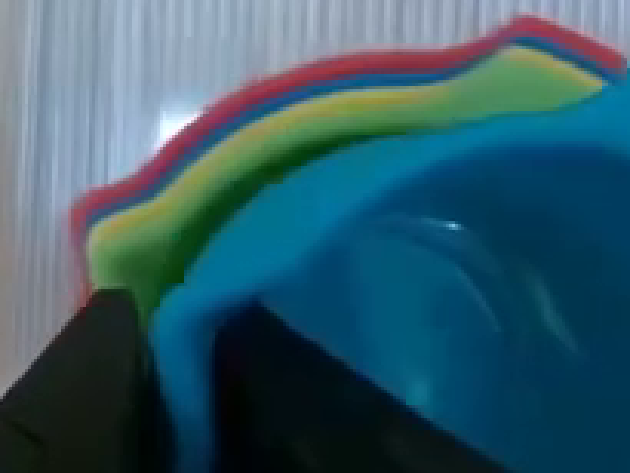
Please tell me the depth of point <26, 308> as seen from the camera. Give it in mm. 195 millimeters
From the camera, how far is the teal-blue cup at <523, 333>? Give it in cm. 13.4 centimeters
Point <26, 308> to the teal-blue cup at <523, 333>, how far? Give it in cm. 10.3 centimeters
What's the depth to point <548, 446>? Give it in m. 0.131 meters
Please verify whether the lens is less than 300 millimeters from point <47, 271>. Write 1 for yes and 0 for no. 1
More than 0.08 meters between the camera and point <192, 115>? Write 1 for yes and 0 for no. 1
